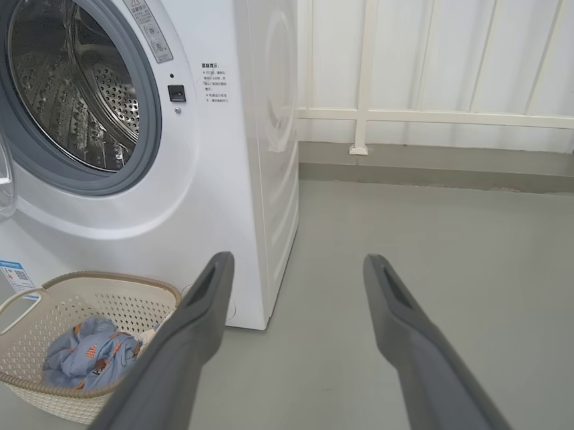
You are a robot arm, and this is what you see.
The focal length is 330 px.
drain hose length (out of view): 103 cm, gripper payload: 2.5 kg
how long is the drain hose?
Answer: The drain hose is 103 cm long.
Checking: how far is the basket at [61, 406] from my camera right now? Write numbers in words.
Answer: Forty-three centimetres.
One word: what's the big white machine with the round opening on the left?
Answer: Washer
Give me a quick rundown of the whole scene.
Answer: A white front-loading machine stands open on the left, with a woven basket holding some blue patterned fabric in front of it. The rest is mostly bare floor, with a white railing along the back. Two dark gripper fingers reach in from the bottom of the frame.
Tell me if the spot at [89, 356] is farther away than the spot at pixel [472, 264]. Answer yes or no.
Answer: No.
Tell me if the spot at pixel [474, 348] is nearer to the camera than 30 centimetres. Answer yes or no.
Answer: No.
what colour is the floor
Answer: The floor is grey.
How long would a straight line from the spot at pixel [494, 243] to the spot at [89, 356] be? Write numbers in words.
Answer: Eighty-nine centimetres.
